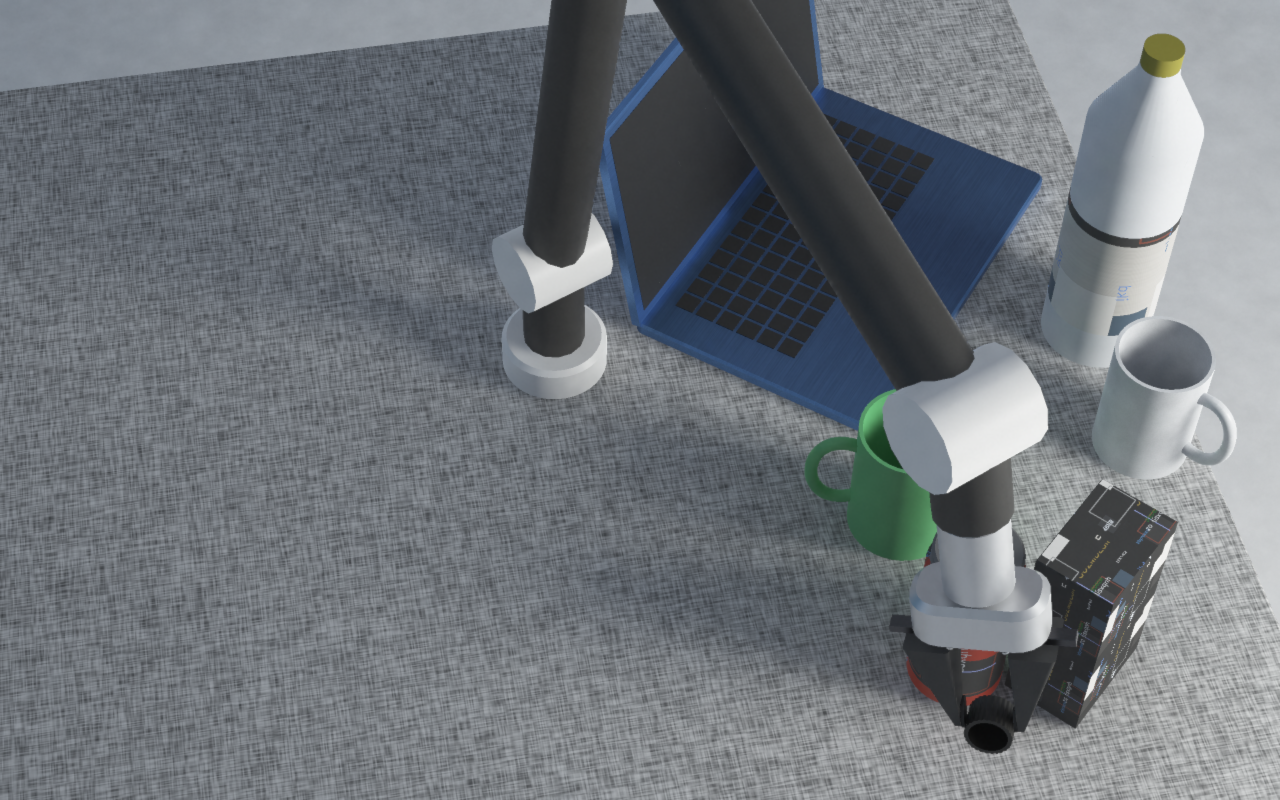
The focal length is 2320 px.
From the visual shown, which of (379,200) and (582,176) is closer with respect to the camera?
(582,176)

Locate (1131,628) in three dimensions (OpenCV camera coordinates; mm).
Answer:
(352, 164, 1664)

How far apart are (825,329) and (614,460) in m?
0.214

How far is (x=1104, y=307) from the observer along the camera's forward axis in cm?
184.0

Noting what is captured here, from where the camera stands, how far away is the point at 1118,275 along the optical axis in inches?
71.23

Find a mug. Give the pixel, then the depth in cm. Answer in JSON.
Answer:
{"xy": [1153, 416], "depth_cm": 176.5}

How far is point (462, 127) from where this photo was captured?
6.764ft

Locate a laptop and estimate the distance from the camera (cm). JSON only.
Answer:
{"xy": [744, 251], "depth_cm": 195.5}

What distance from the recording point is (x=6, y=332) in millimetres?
1907

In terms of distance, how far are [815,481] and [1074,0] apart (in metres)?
1.740

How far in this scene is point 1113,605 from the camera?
1.559 meters

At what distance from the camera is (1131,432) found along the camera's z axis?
5.867 feet

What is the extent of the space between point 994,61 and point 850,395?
0.433m

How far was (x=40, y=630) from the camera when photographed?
1.726 meters

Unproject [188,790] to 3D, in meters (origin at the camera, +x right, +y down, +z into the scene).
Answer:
(-0.320, 0.276, 1.643)

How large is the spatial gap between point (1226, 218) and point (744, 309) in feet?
4.366

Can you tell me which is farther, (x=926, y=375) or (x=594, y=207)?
(x=594, y=207)

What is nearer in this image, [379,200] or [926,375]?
[926,375]

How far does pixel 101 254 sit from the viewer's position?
196.2 centimetres
